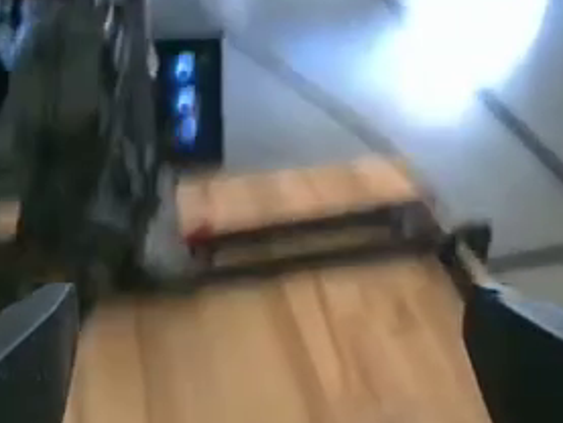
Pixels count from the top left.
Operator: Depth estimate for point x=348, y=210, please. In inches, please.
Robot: Around 32.3 in.
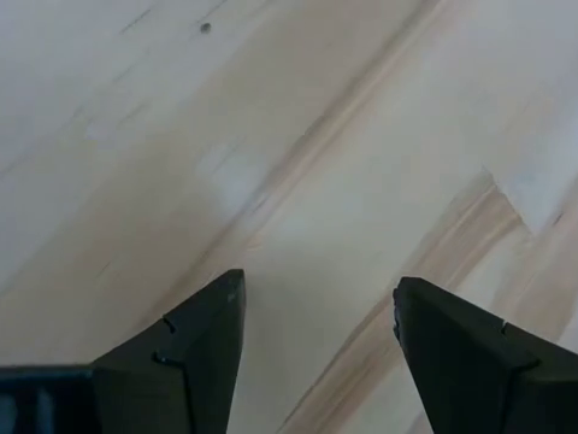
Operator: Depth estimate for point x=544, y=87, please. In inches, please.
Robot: Around 6.1 in.
